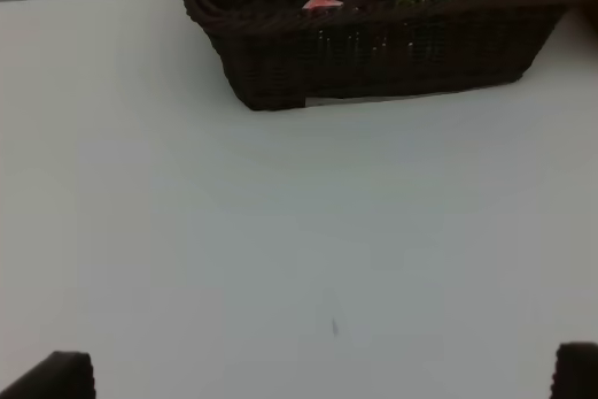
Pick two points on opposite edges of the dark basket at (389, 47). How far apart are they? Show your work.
Actual size: about 26.6 cm
Opposite edges: (188, 14), (562, 14)
Size in pixels = 562 - 188 = 374 px
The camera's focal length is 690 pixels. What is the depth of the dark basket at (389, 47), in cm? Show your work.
Depth = focal length * actual size / size in pixels = 690 * 26.6 / 374 = 49.1 cm
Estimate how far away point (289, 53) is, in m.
0.49
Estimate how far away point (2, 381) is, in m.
0.40
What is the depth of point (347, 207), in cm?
48.3
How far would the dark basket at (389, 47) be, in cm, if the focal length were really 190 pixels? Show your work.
Depth = focal length * actual size / size in pixels = 190 * 26.6 / 374 = 13.5 cm
